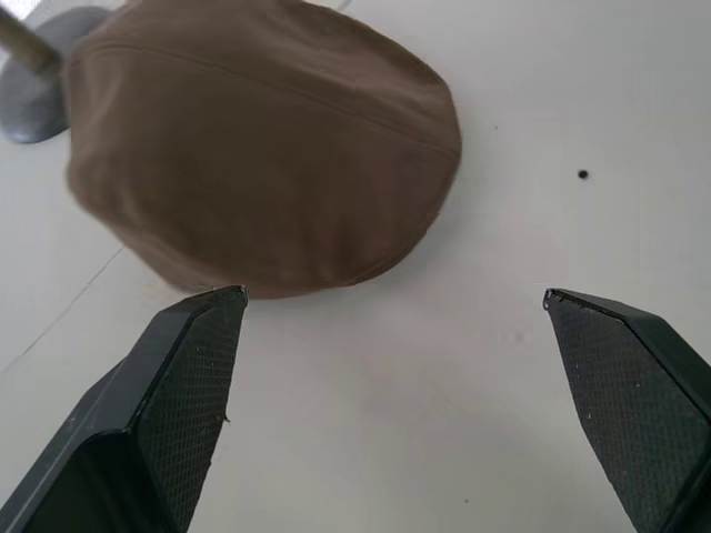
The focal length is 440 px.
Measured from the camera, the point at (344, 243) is 223 mm away.
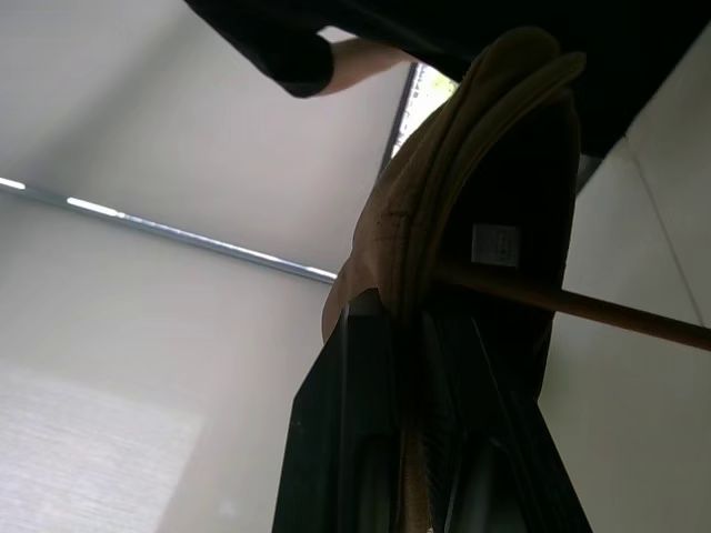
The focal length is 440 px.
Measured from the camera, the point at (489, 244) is 153 mm away.
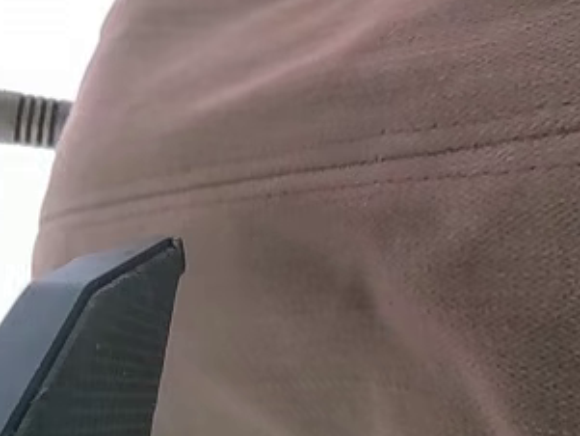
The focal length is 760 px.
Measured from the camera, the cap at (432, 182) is 101 mm away.
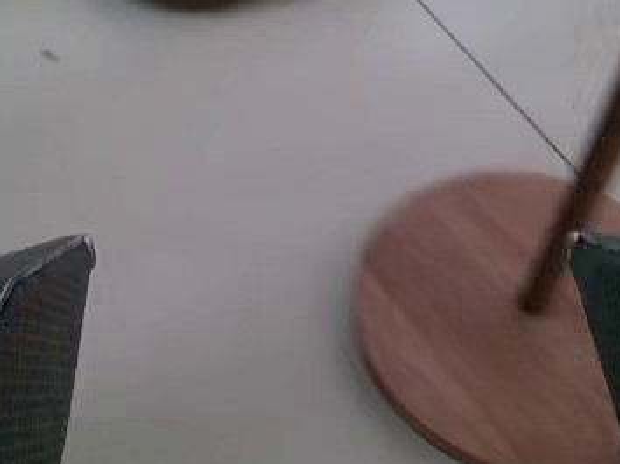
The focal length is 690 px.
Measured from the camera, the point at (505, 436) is 252 mm away.
